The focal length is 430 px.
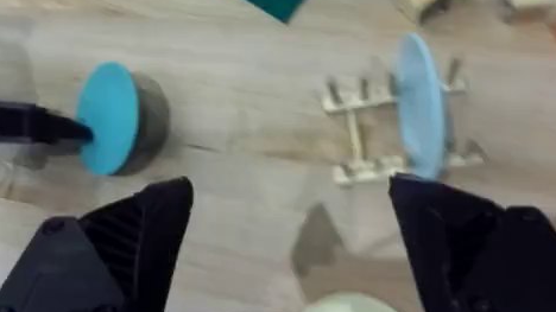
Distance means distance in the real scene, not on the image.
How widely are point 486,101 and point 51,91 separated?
18.14 inches

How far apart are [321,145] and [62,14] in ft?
1.16

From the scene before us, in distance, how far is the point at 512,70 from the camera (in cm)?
38.8

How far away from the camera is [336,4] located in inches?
17.44

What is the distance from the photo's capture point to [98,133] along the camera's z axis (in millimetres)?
458

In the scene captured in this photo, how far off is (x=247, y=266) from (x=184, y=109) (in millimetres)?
174

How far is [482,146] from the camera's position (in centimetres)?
38.0

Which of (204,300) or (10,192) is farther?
(10,192)

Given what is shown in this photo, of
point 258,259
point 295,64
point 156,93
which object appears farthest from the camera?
point 156,93

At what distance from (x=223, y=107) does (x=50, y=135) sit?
171 millimetres

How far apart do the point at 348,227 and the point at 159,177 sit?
197 mm

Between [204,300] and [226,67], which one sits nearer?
[204,300]

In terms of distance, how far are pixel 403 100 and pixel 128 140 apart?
259 millimetres

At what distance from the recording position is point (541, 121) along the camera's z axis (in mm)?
374

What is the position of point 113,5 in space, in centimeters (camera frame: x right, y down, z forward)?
(-19.1, -17.5, 50.7)

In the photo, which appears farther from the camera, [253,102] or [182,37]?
[182,37]

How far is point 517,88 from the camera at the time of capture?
0.38 m

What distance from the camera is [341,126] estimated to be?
414 millimetres

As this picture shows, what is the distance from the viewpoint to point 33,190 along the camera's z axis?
478 millimetres

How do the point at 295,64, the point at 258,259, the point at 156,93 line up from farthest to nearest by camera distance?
the point at 156,93
the point at 295,64
the point at 258,259

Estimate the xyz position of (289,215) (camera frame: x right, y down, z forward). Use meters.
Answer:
(0.011, 0.056, 0.407)

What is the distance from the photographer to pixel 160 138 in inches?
17.95

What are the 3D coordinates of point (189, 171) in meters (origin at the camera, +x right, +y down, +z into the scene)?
(-0.089, 0.016, 0.440)
